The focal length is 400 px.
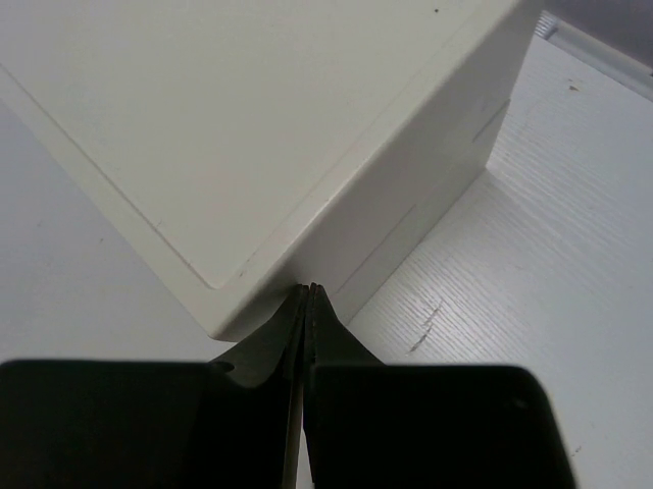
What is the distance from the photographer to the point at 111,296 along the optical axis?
319 millimetres

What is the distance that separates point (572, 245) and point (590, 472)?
0.134m

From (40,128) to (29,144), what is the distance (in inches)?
11.47

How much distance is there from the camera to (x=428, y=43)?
0.128 m

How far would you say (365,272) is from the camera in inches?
8.35

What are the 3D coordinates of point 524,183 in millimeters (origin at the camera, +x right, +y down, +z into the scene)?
(136, -46, 272)

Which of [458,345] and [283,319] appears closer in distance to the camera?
[283,319]

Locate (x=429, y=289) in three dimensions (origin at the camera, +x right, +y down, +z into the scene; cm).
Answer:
(6.9, 2.6, 26.8)

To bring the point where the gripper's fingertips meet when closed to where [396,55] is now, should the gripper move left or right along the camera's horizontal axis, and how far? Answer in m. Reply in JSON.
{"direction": "right", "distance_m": 0.029}

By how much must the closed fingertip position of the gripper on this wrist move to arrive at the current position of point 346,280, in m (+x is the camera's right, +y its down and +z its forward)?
(0.016, -0.002, 0.044)

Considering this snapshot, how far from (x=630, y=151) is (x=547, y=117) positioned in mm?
56

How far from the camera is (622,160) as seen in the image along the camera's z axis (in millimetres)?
262

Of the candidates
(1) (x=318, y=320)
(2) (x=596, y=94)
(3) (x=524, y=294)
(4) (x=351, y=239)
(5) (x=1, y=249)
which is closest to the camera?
(1) (x=318, y=320)

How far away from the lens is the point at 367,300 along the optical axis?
269 mm

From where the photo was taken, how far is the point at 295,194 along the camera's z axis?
0.411 ft

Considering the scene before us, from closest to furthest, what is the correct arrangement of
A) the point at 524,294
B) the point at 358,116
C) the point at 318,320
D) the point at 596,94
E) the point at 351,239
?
the point at 318,320
the point at 358,116
the point at 351,239
the point at 524,294
the point at 596,94

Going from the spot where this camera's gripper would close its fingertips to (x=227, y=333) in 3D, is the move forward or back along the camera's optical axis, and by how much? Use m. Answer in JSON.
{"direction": "back", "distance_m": 0.026}

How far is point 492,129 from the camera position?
0.218 metres

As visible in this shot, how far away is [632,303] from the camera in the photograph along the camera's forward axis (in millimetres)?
241

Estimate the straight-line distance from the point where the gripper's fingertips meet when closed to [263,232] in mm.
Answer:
36

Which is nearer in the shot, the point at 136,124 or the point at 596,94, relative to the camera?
the point at 136,124

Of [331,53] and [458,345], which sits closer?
[331,53]

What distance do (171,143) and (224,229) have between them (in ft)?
0.133

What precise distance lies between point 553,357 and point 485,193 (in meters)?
0.114

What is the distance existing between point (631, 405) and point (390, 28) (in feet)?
0.803

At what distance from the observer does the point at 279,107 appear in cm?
13.5

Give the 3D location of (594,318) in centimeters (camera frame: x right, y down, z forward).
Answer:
(16.4, 4.2, 24.3)
